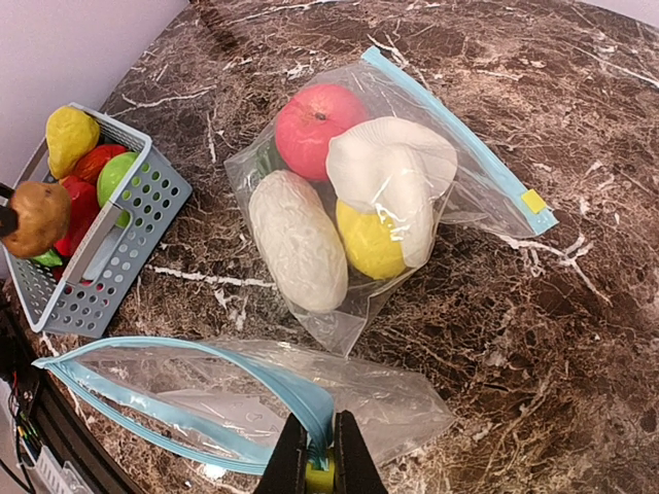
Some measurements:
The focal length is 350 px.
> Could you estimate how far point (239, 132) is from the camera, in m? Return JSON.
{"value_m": 0.357}
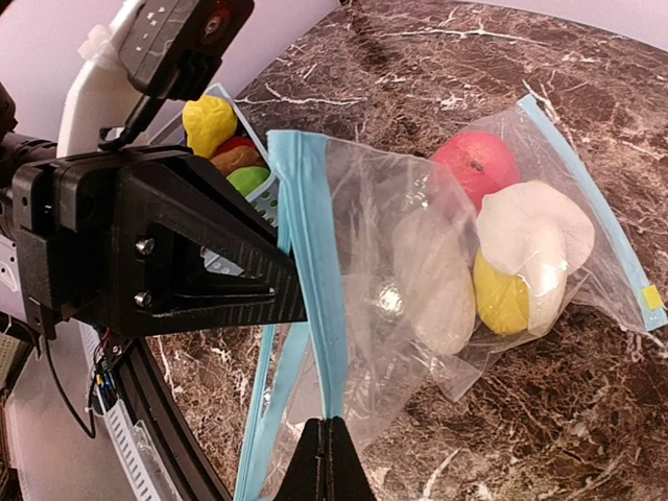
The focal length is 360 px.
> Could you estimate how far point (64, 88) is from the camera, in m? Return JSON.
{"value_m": 0.432}
